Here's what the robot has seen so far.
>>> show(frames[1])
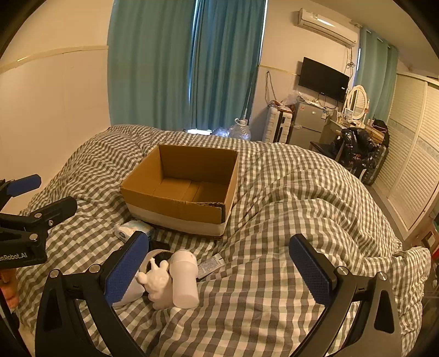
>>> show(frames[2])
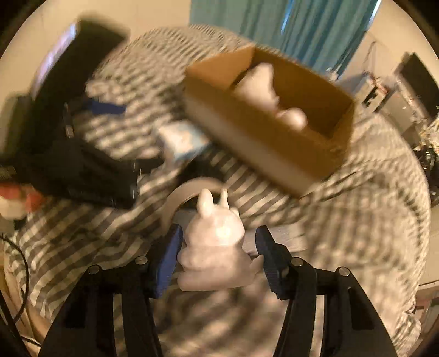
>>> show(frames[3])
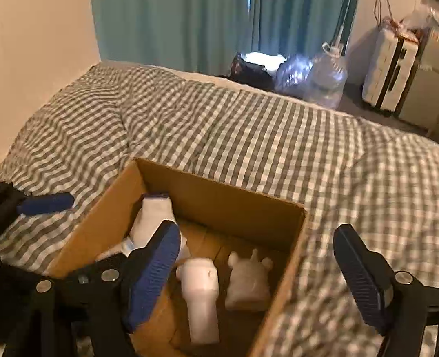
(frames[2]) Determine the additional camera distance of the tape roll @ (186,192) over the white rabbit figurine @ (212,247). Around 0.06 metres, I think.
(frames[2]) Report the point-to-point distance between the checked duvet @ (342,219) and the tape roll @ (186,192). roughly 0.18 metres
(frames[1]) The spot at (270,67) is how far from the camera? Estimated at 1.63 metres.
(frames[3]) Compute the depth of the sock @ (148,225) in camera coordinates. About 0.29 metres.
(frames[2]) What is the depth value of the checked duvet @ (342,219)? 0.15 metres.
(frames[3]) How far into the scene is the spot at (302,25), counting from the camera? It's about 1.78 metres away.
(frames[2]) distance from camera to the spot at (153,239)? The depth is 0.18 metres.
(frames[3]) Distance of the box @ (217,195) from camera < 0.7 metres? yes
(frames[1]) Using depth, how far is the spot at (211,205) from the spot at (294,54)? roughly 2.24 metres
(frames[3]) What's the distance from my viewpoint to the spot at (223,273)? About 0.30 metres from the camera.
